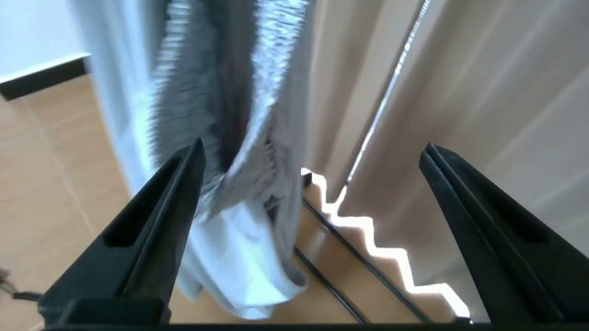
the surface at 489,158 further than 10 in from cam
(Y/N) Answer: Y
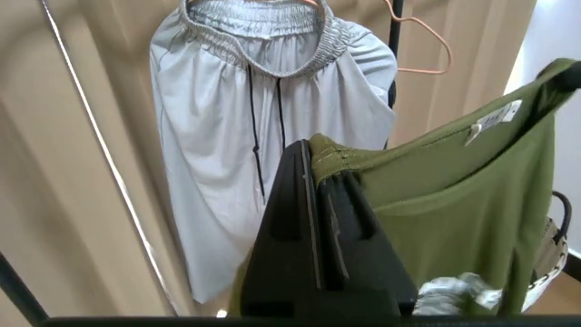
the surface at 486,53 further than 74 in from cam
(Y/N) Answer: N
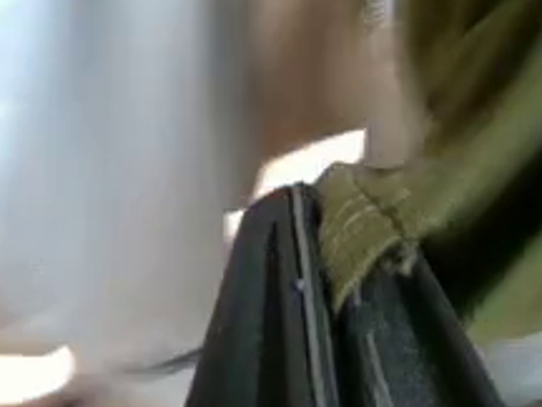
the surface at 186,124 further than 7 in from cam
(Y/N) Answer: Y
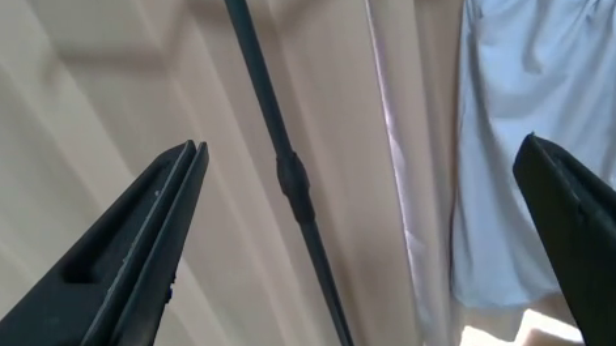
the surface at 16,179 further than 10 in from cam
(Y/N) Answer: Y
